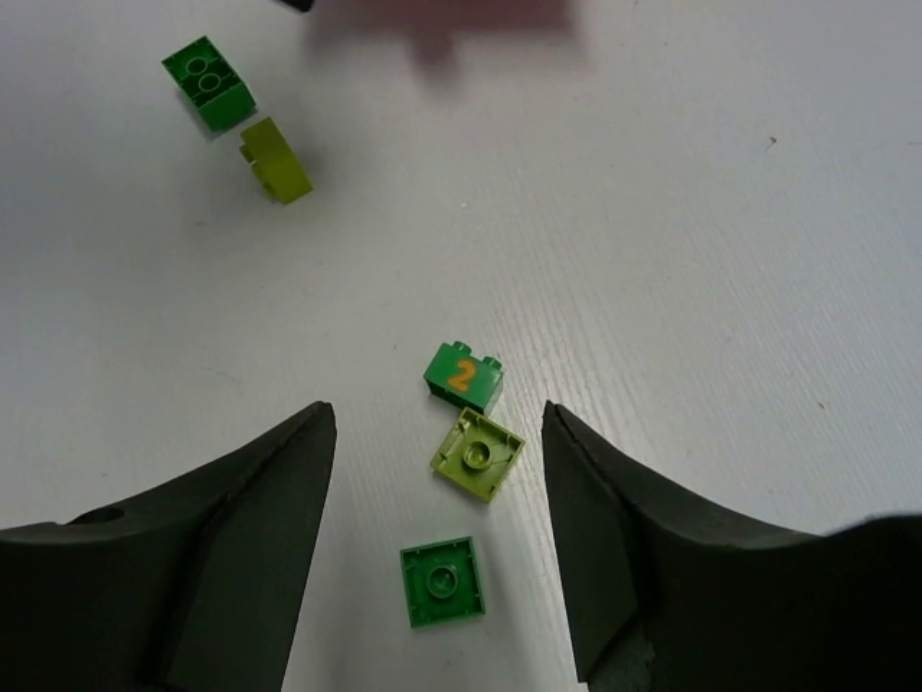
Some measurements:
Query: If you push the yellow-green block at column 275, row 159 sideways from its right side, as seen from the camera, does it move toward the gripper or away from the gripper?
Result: Away from the gripper
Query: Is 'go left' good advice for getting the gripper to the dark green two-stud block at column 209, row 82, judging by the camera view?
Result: Yes
